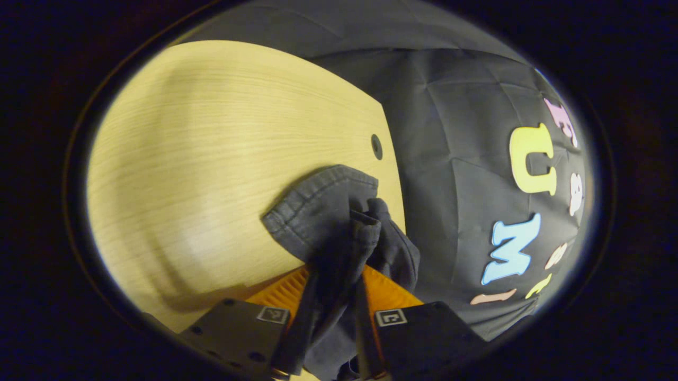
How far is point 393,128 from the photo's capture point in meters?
0.658

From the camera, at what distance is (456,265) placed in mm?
569

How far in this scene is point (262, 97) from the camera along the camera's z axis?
114 millimetres

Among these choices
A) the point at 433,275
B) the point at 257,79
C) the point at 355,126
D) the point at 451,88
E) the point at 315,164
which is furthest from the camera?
the point at 433,275

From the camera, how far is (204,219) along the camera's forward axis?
76 mm

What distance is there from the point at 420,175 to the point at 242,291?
0.694 meters

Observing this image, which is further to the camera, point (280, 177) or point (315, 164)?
point (315, 164)

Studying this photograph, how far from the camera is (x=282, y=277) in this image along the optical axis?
0.114 m

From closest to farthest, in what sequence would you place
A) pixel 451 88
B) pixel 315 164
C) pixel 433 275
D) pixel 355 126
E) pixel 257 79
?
pixel 257 79, pixel 315 164, pixel 355 126, pixel 451 88, pixel 433 275

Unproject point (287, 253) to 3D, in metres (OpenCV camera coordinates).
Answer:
(-0.041, 0.054, 0.125)

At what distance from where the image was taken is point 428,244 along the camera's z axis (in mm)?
643

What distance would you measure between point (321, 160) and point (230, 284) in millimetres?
158

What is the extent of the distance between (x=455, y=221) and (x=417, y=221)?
6.73 inches

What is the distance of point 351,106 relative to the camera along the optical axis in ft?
0.866

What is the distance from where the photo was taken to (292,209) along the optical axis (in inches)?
4.90

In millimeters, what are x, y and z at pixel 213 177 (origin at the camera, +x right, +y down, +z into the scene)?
(-77, -12, 84)

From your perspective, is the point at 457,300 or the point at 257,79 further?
the point at 457,300

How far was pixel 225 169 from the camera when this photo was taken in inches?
3.60

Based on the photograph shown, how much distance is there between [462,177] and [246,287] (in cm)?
72.9

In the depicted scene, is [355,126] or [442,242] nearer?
[355,126]

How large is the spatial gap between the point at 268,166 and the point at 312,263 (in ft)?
0.326

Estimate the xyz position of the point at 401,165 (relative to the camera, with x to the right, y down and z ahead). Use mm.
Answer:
(265, -134, 662)

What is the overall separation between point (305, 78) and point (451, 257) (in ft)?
2.779
